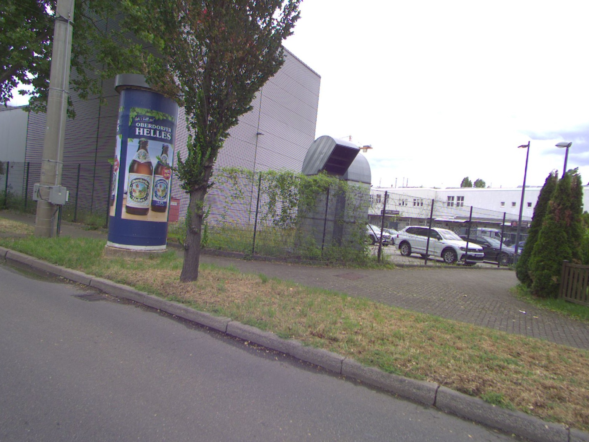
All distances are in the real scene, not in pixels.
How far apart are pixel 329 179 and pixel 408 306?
18.5ft

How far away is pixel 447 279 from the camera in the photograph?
39.3 feet

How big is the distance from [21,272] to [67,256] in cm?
162

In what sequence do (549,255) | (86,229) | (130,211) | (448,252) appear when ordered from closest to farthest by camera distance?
(130,211) < (549,255) < (86,229) < (448,252)

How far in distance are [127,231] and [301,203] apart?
16.9ft

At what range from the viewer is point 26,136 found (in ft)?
89.0

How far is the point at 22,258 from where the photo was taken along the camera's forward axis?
8.50 meters

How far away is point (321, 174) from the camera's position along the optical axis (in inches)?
469

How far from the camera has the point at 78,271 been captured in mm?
7402

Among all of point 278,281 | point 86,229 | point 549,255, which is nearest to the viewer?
point 278,281

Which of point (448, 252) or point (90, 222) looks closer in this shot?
point (90, 222)

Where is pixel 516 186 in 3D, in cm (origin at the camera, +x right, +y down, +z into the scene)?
(3950, -580, 6386)

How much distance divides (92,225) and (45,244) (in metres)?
6.53

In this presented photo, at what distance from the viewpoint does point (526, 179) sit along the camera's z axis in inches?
688

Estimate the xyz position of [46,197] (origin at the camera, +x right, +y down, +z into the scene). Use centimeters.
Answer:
(-711, -63, 1061)

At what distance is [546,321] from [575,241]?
3390mm

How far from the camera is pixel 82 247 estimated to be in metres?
9.55

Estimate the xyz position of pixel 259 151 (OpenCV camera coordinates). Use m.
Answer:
(-2.31, -4.42, 24.15)

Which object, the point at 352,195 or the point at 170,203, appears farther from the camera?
the point at 352,195

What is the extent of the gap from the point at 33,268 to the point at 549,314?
11.4 meters

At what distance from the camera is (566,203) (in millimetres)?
9367

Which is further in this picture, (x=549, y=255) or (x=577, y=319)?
(x=549, y=255)

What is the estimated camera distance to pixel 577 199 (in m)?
9.41
